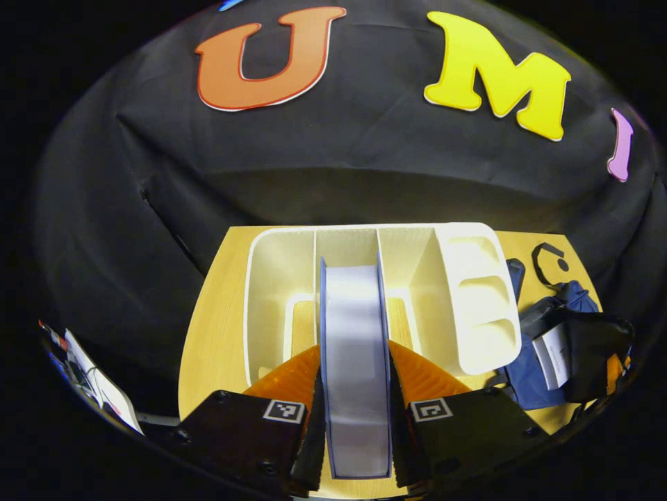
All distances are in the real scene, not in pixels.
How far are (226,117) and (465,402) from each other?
0.517 m

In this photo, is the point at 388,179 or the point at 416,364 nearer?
the point at 416,364

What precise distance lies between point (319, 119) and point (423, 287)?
378mm

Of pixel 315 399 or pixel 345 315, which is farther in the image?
pixel 345 315

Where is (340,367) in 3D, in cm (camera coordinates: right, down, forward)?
(0.2, 7.3, 10.6)

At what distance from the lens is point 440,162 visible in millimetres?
371

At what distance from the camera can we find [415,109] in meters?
0.299

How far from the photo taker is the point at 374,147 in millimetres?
373

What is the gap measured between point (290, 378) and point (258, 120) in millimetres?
440

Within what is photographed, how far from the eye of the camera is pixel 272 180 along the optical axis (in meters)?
0.445

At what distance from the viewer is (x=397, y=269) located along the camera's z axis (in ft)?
1.170

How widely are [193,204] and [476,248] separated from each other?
0.661m

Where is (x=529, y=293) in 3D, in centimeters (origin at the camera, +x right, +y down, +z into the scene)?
(46.7, 11.7, 36.2)

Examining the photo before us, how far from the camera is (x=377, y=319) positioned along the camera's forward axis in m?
0.124

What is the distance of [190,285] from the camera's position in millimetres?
658

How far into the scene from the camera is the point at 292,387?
0.274 ft

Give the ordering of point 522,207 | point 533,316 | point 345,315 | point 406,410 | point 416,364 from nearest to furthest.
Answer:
point 406,410
point 416,364
point 345,315
point 533,316
point 522,207

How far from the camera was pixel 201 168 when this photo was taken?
0.411 metres

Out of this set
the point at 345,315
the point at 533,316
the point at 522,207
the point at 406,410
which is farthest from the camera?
the point at 522,207

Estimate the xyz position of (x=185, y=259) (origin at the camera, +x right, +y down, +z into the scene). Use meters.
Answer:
(-0.505, 0.033, 0.621)

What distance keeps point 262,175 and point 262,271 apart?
10.41 inches

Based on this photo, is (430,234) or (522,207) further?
(522,207)

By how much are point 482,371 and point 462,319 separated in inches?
3.28
